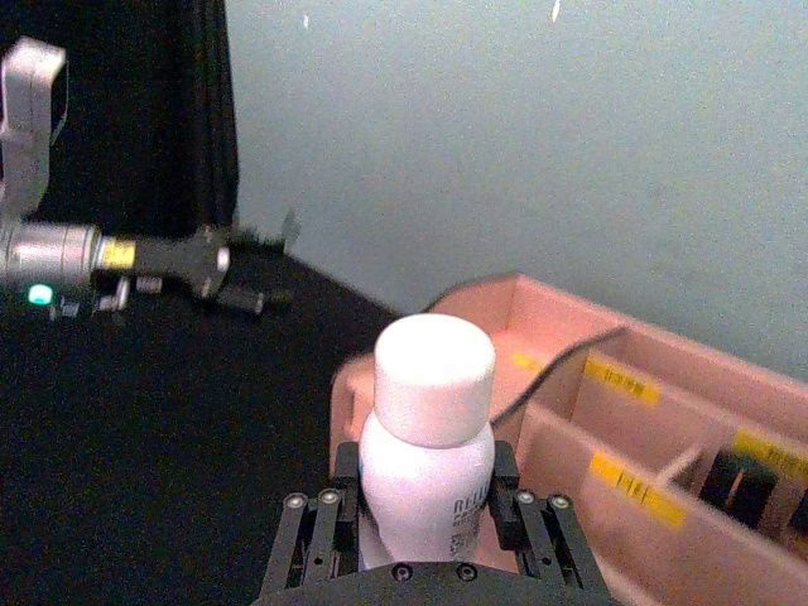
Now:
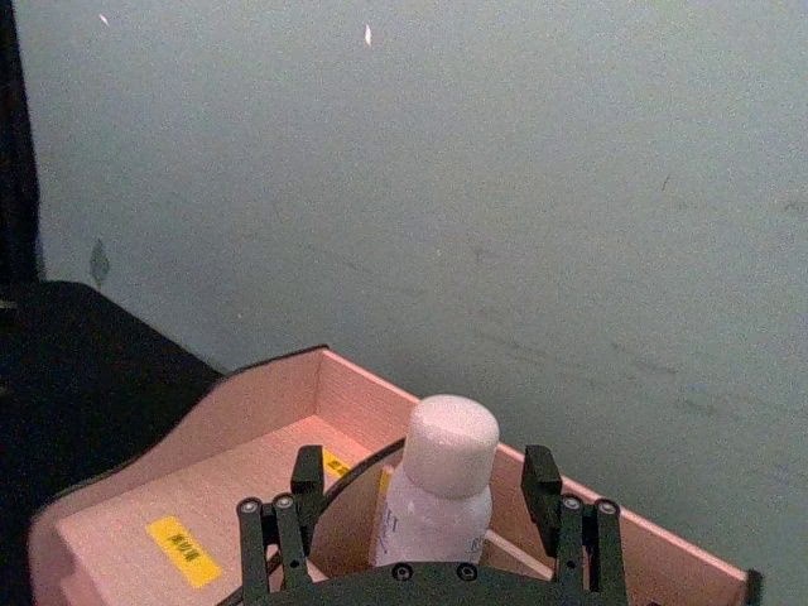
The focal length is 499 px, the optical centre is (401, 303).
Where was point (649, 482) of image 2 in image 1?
out of view
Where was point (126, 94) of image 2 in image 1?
[321, 81]
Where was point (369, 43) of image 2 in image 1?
[556, 18]
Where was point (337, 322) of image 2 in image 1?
[512, 264]
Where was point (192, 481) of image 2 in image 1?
hidden
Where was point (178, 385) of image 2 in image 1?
[368, 321]
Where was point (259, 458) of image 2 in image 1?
hidden
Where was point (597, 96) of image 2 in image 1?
[784, 44]
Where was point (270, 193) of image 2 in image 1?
[453, 156]
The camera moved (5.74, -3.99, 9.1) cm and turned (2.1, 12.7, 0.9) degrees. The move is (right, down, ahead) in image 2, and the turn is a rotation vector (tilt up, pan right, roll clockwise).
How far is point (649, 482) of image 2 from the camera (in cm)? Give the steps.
Same point in image 1: out of view, so can't triangulate
Depth ~ 31.7 cm
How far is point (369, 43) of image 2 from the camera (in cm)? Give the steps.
Same point in image 1: (556, 18)
Lens distortion: small
Without the rotation = (556, 18) rotated by (-2.1, -12.7, -0.9) degrees = (435, 51)
Shift in x = 435 - 369 = 66 px
Pixels from centre = 435 - 401 = 34 px
Depth = (focal length * move right - pixels from centre * move ahead) / shift = (499 * 5.74 - 34 * 9.1) / 66 = (2864.26 - 309.4) / 66 = 2554.86 / 66 = 38.7 cm
